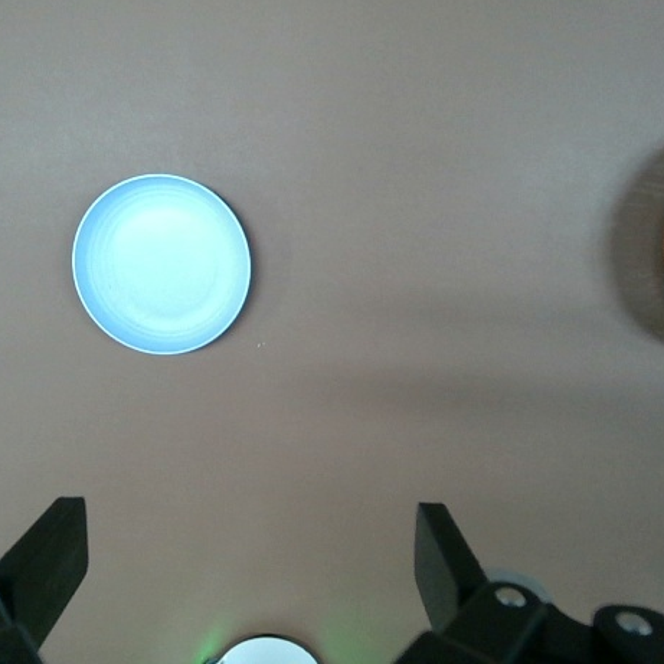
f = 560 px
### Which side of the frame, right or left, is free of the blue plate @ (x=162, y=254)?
right

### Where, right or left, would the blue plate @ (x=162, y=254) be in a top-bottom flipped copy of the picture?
left

